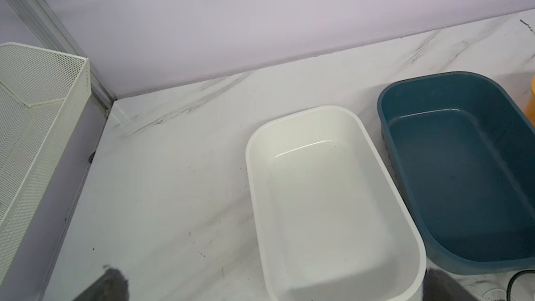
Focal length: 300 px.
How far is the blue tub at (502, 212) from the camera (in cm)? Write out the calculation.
True size ≈ 24.6 cm
Edge pixels: (443, 73), (526, 268)
Size in the image = √((526 − 443)² + (268 − 73)²) = 212 px
Distance from the camera = focal length × true size ÷ size in the image = 300 × 24.6 ÷ 212 = 34.8 cm
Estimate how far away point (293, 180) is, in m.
0.432
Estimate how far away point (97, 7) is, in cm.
53.6
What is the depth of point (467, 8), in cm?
59.7
